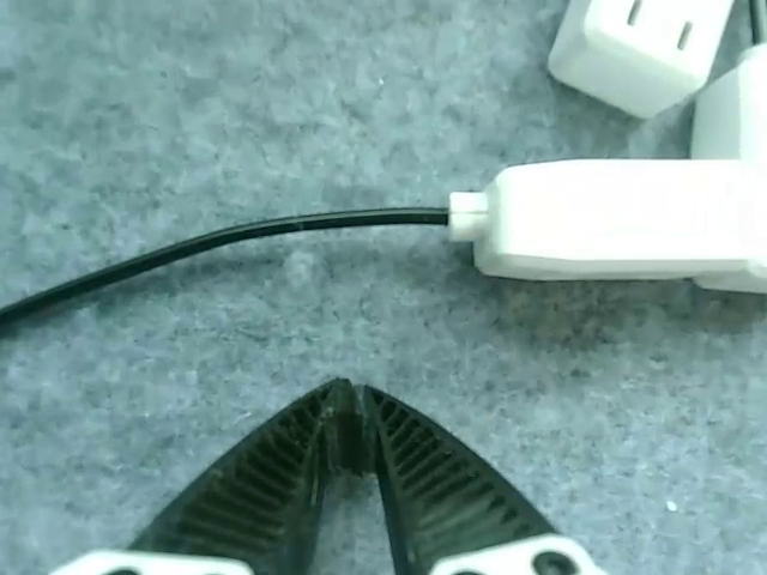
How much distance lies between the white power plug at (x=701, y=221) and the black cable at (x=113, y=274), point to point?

about 11.6 cm

